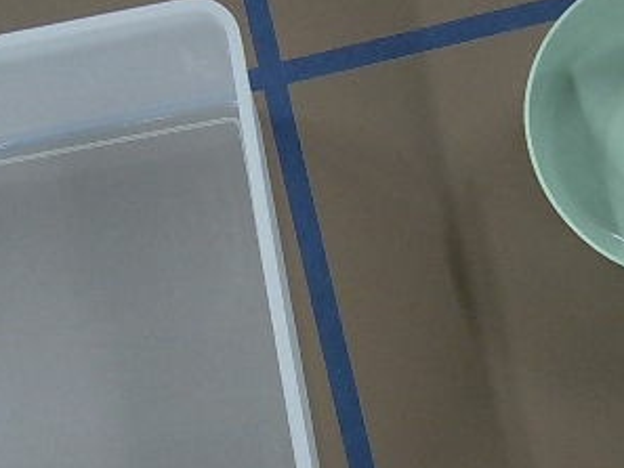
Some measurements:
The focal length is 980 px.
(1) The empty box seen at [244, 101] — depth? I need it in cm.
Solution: 31.4 cm.
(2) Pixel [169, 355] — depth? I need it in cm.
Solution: 40.2 cm.
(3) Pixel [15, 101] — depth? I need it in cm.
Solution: 36.8 cm.
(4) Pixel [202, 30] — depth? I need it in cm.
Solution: 32.6 cm.
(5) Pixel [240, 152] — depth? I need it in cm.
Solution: 40.7 cm.
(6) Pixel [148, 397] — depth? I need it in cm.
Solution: 40.1 cm.
